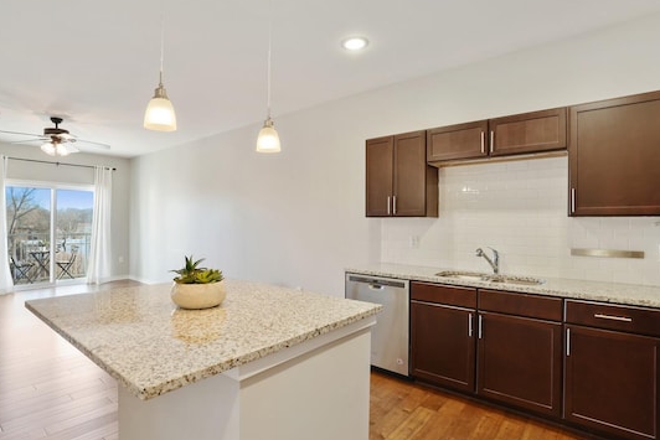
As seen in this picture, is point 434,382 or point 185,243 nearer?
point 434,382

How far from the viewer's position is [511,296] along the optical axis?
8.58ft

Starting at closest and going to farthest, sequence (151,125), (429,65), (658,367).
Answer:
(151,125) → (658,367) → (429,65)

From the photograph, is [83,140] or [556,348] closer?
[556,348]

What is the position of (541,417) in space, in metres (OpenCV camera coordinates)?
(1.43, 1.34, 2.56)

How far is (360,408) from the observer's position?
185 centimetres

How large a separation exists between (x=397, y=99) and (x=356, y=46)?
921mm

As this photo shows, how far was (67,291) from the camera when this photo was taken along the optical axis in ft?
21.3

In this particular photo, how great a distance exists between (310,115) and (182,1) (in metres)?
2.27

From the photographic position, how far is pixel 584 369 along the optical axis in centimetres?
237

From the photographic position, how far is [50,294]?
20.5 feet

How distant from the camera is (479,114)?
327cm

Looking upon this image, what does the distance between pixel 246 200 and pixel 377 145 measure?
2459mm

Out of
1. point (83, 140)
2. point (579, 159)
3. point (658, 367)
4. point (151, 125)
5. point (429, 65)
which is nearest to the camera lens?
point (151, 125)

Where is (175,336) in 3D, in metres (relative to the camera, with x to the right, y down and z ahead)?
(-0.58, 0.43, 1.33)

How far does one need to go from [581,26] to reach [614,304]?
1941mm

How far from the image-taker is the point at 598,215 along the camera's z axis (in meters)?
2.54

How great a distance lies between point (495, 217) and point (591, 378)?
1335 millimetres

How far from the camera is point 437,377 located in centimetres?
294

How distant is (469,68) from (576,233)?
1.63 meters

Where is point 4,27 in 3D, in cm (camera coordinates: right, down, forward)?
(-237, -140, 256)

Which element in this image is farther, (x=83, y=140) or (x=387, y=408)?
(x=83, y=140)

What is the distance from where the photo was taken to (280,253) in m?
4.78
